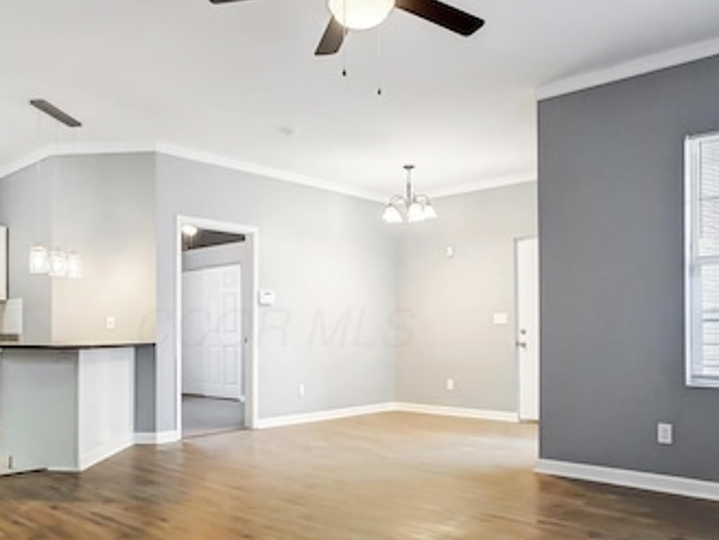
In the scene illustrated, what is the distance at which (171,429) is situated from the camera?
596 cm

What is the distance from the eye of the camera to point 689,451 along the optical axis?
4.42 meters

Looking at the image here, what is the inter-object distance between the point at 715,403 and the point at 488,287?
3.83 metres

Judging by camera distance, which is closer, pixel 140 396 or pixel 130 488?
pixel 130 488

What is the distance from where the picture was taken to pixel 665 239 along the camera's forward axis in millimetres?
4633

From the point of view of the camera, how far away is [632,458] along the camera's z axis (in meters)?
4.61

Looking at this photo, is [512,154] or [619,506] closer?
[619,506]

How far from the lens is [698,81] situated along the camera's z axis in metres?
4.62

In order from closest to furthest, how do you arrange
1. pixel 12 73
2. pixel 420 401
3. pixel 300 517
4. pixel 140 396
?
1. pixel 300 517
2. pixel 12 73
3. pixel 140 396
4. pixel 420 401

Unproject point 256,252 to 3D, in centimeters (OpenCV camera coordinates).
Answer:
(-113, -17, 697)

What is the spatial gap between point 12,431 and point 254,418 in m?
2.71

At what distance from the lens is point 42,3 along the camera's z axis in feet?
11.5

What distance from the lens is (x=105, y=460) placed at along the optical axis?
499cm

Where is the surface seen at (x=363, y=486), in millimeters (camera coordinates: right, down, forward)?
(16, 1494, 4432)

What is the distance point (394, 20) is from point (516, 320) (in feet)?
15.2

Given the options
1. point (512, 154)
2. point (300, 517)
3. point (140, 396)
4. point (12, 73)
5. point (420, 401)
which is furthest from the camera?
point (420, 401)

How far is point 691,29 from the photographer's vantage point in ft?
14.3

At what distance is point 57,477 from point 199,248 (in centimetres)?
654

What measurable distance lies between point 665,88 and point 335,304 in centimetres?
427

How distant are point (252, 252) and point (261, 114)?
188 centimetres

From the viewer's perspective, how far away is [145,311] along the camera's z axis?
600cm

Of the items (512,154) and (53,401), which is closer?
(53,401)

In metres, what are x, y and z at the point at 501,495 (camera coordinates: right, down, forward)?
(0.90, 1.47, 4.28)
